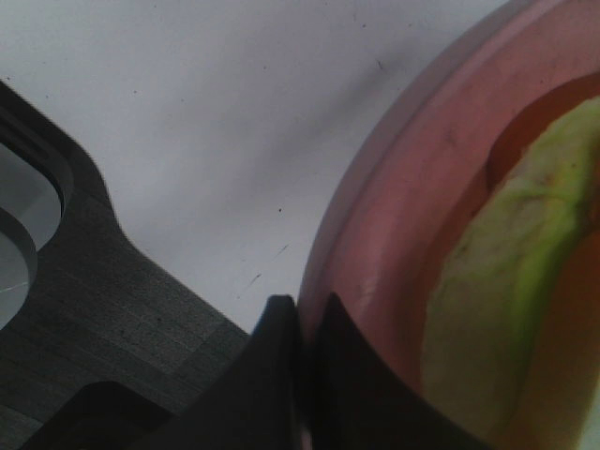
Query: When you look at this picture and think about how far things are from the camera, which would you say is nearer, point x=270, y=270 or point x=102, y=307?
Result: point x=270, y=270
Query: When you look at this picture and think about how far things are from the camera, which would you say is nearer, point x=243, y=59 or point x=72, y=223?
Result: point x=243, y=59
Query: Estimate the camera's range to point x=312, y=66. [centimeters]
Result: 24.9
